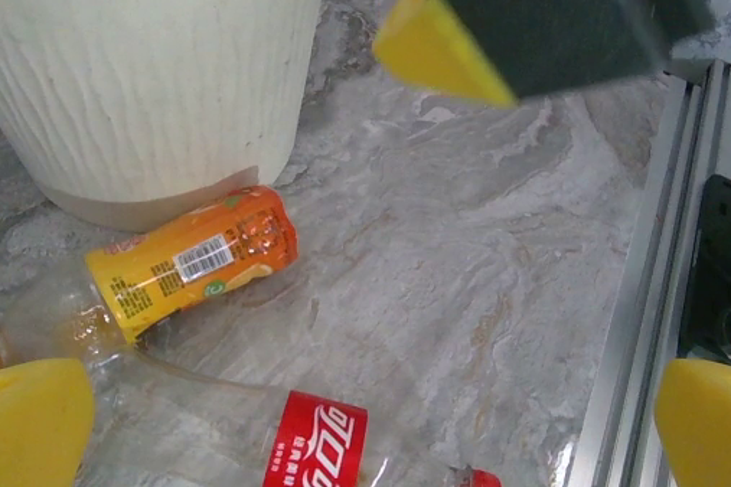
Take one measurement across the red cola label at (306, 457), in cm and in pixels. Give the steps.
Real span ≈ 4.4 cm
Endpoints: (272, 449), (358, 471)
Span in pixels = sqrt((358 - 272)^2 + (471 - 449)^2) = 89 px
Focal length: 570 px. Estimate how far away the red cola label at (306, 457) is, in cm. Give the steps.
Depth = focal length * real span / span in pixels = 570 * 4.4 / 89 = 28.2 cm
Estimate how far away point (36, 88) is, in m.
0.293
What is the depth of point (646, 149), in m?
0.560
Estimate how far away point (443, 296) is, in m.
0.422
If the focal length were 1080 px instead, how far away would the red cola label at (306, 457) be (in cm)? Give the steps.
Depth = focal length * real span / span in pixels = 1080 * 4.4 / 89 = 53.4 cm
